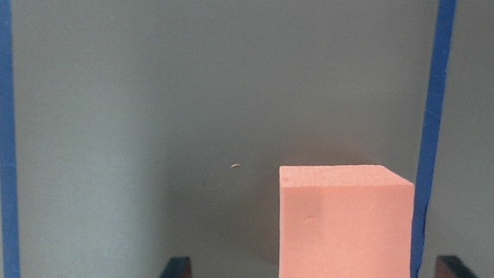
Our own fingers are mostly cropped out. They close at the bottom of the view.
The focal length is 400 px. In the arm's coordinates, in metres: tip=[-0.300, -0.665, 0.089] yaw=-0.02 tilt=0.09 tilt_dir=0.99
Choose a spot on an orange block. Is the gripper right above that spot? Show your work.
Orange block: pixel (346, 214)
Going straight down, the gripper lands at: (307, 249)
Error right in the image ≈ 0.017 m
Error up in the image ≈ 0.016 m
Image right, in the arm's axes = (cos(yaw), sin(yaw)) = (cos(-0.02), sin(-0.02)) = (1.000, -0.020)
Image up, in the arm's axes = (-sin(yaw), cos(yaw)) = (0.020, 1.000)
Move = error right × image right + error up × image up = 0.017 × (1.000, -0.020) + 0.016 × (0.020, 1.000) = (0.017, 0.016) m
New position = tip + move = (-0.300, -0.665) + (0.017, 0.016) = (-0.283, -0.649) m
Distance to move = √(0.017² + 0.016²) = 0.023 m
Lined up (within 0.02 m)? 0.023 ≥ 0.02, so no
